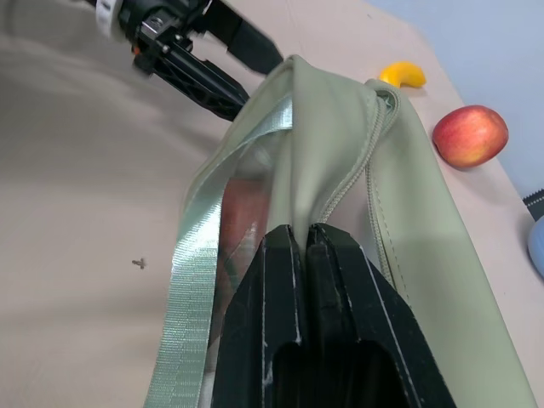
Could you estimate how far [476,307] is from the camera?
10.1cm

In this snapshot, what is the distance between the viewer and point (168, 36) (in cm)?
20.4

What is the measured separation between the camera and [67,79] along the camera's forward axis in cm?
25.6

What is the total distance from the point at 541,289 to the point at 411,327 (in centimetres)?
49.7

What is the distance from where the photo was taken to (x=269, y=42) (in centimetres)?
25.9

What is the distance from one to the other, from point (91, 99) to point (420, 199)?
9.82 inches

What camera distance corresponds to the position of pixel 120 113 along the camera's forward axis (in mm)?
261

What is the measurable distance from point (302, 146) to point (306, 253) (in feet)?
0.133

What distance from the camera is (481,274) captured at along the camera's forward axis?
0.341ft

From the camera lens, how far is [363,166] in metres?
0.111

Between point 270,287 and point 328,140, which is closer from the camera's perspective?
point 270,287

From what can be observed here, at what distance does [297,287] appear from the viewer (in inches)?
2.64

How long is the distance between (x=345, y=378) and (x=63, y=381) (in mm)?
168

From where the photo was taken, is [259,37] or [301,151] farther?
[259,37]

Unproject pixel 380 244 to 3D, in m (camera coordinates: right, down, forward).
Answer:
(0.036, 0.013, 0.112)

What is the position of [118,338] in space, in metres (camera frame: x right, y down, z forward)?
(-0.085, 0.075, 0.184)

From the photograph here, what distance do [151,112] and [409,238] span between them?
0.235 meters

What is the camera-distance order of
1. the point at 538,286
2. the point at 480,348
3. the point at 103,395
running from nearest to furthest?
the point at 480,348 < the point at 103,395 < the point at 538,286

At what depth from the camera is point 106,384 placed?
0.564ft

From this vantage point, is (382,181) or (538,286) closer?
(382,181)

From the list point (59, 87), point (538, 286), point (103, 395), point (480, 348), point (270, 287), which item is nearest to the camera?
point (270, 287)

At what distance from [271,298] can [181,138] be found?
0.235m

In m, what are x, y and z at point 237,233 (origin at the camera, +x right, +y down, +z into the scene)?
(-0.016, 0.014, 0.157)
